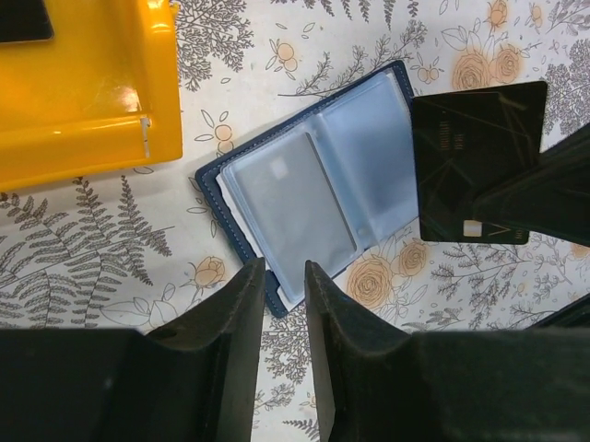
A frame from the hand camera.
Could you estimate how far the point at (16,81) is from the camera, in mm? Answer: 159 mm
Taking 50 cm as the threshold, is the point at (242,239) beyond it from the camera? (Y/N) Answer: N
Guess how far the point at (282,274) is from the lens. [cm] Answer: 21.7 cm
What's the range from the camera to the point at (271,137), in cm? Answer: 20.5 cm
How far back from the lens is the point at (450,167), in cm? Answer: 17.7 cm
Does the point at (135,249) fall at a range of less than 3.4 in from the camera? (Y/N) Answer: N
